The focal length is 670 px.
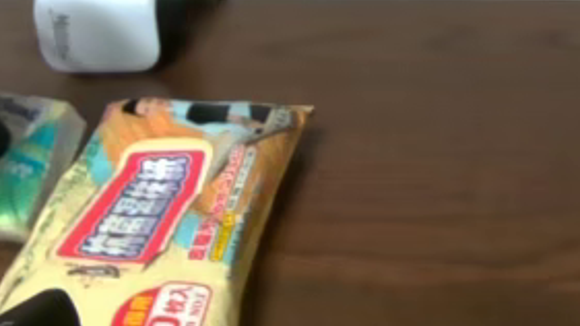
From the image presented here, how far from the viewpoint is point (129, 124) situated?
37.9 cm

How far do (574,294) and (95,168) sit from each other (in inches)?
9.52

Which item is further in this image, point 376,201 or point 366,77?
point 366,77

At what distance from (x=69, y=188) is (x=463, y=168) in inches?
8.16

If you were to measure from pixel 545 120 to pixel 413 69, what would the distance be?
0.11 m

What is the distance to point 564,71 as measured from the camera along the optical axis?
0.46 m

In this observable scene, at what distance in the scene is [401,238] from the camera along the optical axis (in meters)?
0.34

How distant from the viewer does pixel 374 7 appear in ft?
1.89

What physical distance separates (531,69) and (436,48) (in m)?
0.08

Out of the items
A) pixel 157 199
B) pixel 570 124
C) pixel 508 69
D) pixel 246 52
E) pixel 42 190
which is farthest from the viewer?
pixel 246 52

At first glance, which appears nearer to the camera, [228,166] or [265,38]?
[228,166]

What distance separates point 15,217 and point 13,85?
0.20 metres

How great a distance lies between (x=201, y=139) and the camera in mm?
361

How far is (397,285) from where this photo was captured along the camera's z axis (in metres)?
0.32

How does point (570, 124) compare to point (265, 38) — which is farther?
point (265, 38)

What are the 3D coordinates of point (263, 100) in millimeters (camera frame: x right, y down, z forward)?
(-17, -44, 471)

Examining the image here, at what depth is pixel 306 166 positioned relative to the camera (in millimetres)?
402

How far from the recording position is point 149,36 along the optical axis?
1.636ft

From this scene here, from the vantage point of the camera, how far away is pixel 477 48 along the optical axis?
1.628ft

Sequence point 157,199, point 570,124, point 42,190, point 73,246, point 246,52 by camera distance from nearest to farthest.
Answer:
point 73,246 → point 157,199 → point 42,190 → point 570,124 → point 246,52

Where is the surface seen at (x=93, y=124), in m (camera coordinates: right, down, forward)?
(-0.125, -0.026, 0.466)

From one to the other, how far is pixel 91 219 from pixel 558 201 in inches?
9.13

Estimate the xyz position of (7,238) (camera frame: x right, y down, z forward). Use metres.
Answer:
(-0.133, 0.035, 0.355)
